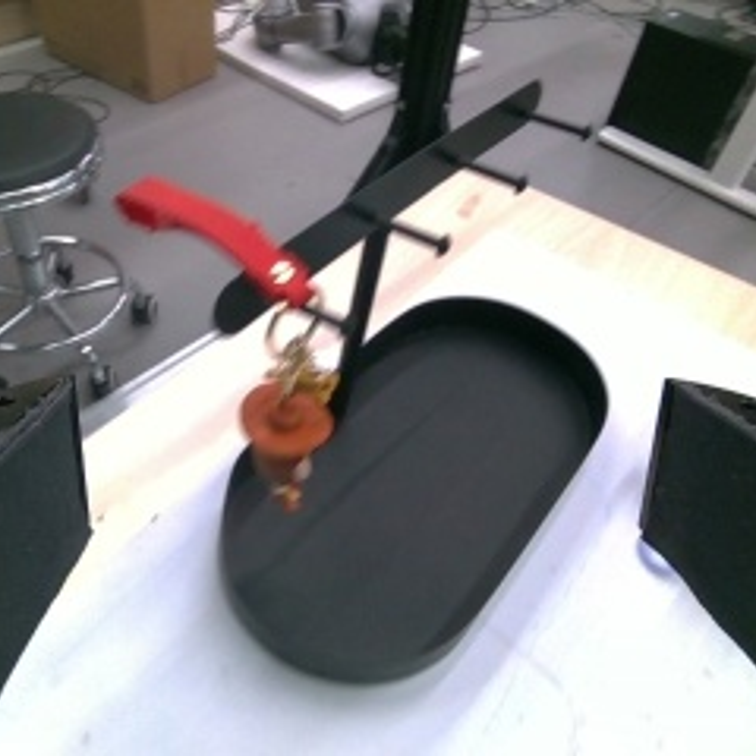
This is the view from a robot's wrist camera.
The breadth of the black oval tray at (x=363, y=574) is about 135 mm.
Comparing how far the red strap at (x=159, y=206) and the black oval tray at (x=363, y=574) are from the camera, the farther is the black oval tray.
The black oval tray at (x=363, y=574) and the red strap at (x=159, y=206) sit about 230 mm from each other.
